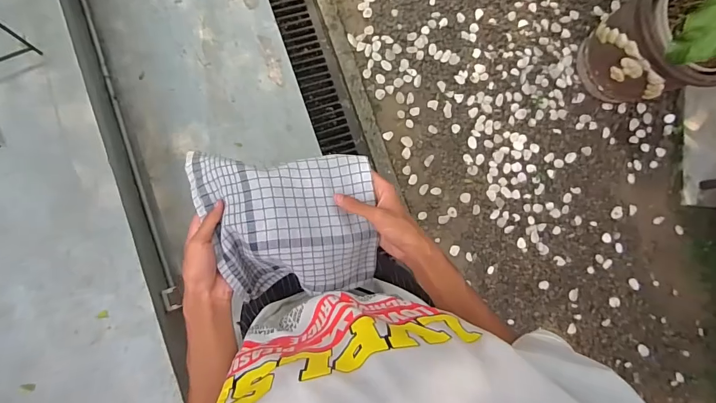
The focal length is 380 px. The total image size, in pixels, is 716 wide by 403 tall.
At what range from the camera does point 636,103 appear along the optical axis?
200.5 cm

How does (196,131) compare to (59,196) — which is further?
(196,131)

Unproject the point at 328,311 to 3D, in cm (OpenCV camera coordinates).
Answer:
(-3.4, 12.7, 44.4)

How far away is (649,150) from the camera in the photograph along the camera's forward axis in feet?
6.643

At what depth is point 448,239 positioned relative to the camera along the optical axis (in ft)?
6.147

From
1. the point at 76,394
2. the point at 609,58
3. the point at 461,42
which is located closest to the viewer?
the point at 76,394

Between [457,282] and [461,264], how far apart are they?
4.801ft

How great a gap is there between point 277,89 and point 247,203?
1172 millimetres

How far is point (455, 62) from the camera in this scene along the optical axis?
192.0cm

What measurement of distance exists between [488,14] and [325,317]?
6.532 ft

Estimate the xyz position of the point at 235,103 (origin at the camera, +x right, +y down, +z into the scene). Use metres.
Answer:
(-0.487, -0.391, 1.533)

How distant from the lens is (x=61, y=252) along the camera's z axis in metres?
1.101

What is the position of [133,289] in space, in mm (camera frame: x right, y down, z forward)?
(-666, 260, 1141)

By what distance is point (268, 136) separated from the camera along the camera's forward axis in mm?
1507

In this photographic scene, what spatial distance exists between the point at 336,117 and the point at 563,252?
1.308 m

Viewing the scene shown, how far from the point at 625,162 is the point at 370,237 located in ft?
6.621

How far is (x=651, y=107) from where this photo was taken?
201.7 centimetres

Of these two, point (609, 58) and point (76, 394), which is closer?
point (76, 394)

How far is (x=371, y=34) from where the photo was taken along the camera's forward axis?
1922mm

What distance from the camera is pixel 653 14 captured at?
4.911 feet

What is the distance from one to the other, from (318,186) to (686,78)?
1742 mm

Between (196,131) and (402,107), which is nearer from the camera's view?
(196,131)

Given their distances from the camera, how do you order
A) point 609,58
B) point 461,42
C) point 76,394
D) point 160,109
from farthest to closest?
point 461,42, point 609,58, point 160,109, point 76,394
